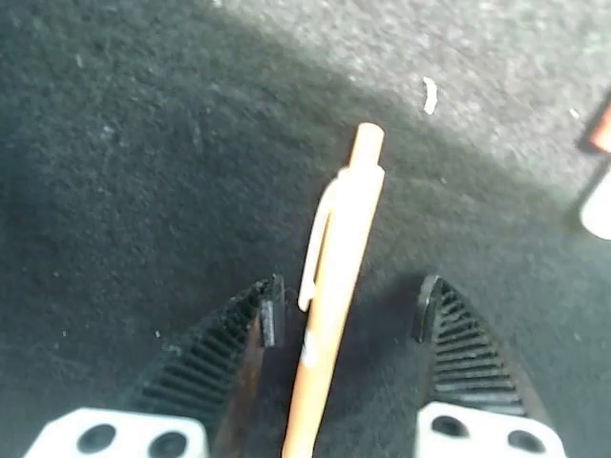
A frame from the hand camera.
Query: Tell me the distance between the camera and the orange plastic pen @ 334,277. Measure in inches.
Result: That's 4.9 inches.
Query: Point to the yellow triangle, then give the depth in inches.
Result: I don't see any yellow triangle in this image.
